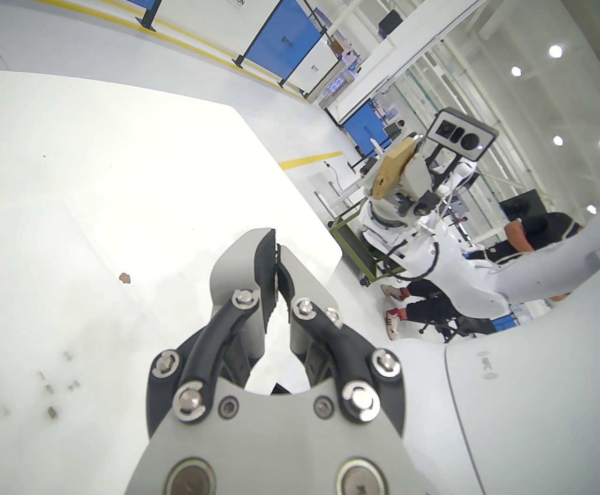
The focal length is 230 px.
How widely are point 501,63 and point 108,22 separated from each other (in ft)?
20.102

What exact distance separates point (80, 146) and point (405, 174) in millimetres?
409

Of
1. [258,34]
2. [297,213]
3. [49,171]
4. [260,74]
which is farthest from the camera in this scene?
[260,74]

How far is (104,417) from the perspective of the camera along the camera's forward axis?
0.618 feet

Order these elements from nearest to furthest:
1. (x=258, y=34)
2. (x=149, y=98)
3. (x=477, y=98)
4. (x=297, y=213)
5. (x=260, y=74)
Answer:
(x=149, y=98) → (x=297, y=213) → (x=258, y=34) → (x=260, y=74) → (x=477, y=98)

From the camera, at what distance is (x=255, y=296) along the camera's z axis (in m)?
0.092

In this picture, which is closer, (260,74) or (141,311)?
(141,311)

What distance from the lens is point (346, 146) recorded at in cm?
471.3

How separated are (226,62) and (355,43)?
132.61 inches

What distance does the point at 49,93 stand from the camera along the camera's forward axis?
292 millimetres

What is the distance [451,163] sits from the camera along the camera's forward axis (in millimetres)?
260

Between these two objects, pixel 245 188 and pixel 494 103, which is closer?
pixel 245 188

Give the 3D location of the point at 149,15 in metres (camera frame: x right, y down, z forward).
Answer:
(-1.139, -1.989, 1.700)

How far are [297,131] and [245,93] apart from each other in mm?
914

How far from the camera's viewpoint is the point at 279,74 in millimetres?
3695

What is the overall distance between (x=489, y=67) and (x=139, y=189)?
647.8 cm

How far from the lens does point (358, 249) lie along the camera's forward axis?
2.214m

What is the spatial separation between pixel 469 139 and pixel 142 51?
225.2 centimetres

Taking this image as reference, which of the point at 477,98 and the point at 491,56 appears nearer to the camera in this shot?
the point at 491,56

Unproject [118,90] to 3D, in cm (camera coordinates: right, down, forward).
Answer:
(-31.2, -30.1, 39.4)

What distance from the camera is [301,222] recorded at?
64.7cm

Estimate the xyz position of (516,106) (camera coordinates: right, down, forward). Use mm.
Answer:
(4520, -2803, 3924)

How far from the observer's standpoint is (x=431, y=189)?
0.219 m
